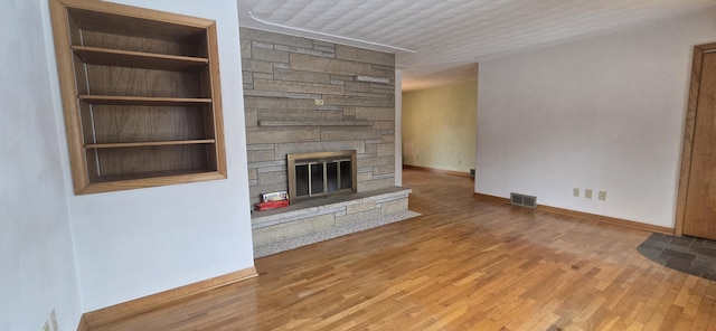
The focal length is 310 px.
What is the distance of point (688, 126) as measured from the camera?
313 centimetres

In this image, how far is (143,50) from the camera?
88.1 inches

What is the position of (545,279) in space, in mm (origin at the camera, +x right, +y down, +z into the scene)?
(1460, 885, 2385)

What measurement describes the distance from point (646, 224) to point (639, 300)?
6.52 ft

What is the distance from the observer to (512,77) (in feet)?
14.9

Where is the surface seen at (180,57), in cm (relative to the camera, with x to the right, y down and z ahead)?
(-118, -72, 203)

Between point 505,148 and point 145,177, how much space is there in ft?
15.1

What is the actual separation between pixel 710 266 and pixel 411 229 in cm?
254

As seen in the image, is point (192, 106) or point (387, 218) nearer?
point (192, 106)

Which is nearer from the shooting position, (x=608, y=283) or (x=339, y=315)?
(x=339, y=315)

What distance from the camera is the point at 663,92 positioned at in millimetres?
3268

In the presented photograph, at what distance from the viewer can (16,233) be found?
1156 mm

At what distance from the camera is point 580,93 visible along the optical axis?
12.7ft

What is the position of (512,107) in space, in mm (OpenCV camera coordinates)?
(2318, -862, 4578)

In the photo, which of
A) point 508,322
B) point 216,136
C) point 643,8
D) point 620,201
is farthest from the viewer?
point 620,201

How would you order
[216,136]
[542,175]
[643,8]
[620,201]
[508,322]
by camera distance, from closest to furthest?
[508,322] → [216,136] → [643,8] → [620,201] → [542,175]

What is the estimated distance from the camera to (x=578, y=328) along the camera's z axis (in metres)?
1.80

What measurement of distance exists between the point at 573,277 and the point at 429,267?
1101 millimetres

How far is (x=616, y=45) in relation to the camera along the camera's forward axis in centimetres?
353

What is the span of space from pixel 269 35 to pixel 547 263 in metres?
3.50

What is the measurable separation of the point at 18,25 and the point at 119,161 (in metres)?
1.11

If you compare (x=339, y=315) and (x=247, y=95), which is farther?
(x=247, y=95)

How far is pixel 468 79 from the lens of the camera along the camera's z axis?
678 cm
